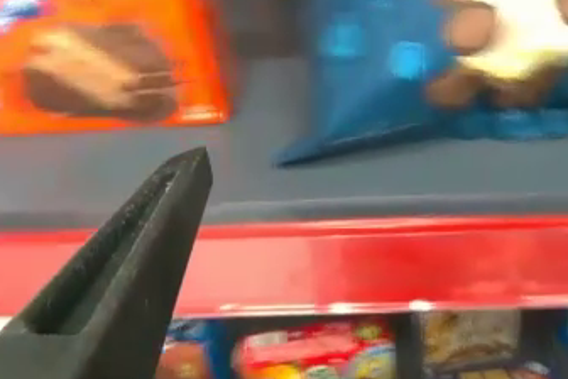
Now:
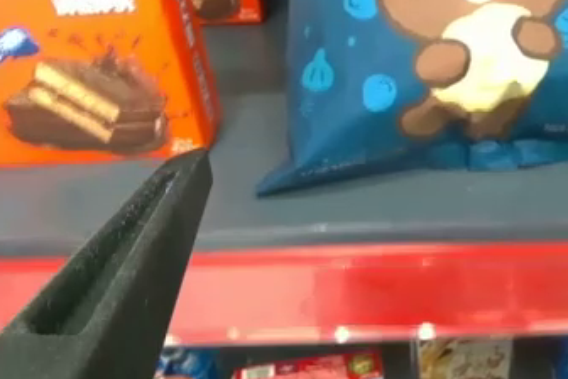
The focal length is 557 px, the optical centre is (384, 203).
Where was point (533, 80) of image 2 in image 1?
[567, 48]
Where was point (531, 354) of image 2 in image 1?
[538, 316]
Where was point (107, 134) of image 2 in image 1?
[120, 101]
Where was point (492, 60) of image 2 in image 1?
[528, 27]
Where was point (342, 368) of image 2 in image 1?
[349, 333]
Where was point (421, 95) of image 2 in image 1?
[448, 62]
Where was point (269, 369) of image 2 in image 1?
[277, 335]
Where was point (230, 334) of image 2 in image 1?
[252, 305]
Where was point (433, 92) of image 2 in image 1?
[463, 59]
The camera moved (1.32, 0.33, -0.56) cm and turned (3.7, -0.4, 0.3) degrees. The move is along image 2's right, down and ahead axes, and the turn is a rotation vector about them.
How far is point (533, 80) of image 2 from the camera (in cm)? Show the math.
Match in image 1: (567, 48)
Lens distortion: small
With the camera's turn undone = (567, 48) rotated by (-3.7, 0.4, -0.3) degrees = (568, 85)
Disparity in x = 568 − 533 = 35 px
Pixels from centre = 568 − 384 = 184 px
Depth = (focal length × move right − pixels from centre × move ahead) ÷ disparity = (557 × 1.32 − 184 × (-0.56)) ÷ 35 = (735.24 − (-103.04)) ÷ 35 = 838.28 ÷ 35 = 24.0 cm
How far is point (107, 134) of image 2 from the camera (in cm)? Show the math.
Match in image 1: (120, 101)
Lens distortion: small
With the camera's turn undone = (120, 101) rotated by (-3.7, 0.4, -0.3) degrees = (127, 139)
Disparity in x = 127 − 107 = 20 px
Pixels from centre = 127 − 384 = -257 px
Depth = (focal length × move right − pixels from centre × move ahead) ÷ disparity = (557 × 1.32 − (-257) × (-0.56)) ÷ 20 = (735.24 − 143.92) ÷ 20 = 591.32 ÷ 20 = 29.6 cm
